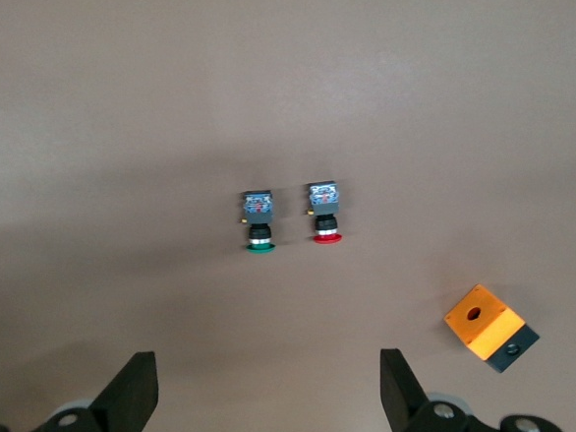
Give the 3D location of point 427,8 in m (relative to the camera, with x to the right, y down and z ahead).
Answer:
(0.168, -0.250, 0.453)

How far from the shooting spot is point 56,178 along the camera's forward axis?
1.626 ft

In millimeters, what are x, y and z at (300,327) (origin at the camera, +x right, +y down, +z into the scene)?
(18, 162, 553)

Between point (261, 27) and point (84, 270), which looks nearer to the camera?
point (261, 27)

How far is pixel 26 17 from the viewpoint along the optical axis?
1.475ft

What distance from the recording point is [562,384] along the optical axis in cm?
58.6

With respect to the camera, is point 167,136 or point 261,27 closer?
point 261,27

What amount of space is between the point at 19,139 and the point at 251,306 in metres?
0.371

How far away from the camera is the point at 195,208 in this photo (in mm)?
508

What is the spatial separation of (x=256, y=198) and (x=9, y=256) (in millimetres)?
350

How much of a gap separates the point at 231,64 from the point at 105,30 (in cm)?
15.3

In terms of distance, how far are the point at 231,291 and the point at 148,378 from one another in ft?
1.312

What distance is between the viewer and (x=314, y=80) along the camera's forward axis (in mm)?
472

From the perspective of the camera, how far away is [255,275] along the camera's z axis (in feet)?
1.744

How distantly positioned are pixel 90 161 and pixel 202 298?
234 mm

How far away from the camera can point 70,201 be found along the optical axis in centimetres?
50.3

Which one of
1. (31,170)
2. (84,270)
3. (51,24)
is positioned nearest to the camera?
(51,24)

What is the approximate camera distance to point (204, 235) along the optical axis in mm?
517

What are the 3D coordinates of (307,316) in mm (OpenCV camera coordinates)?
(28, 145, 549)

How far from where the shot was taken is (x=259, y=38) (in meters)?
0.459

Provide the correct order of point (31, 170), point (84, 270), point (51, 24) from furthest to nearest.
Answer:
point (84, 270), point (31, 170), point (51, 24)

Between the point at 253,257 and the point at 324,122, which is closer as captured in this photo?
the point at 324,122

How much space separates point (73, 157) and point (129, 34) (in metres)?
0.169
